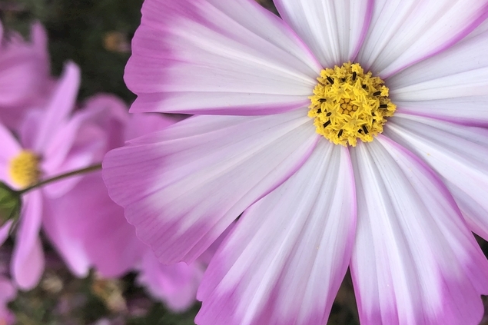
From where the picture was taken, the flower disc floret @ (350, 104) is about 0.10 m away.
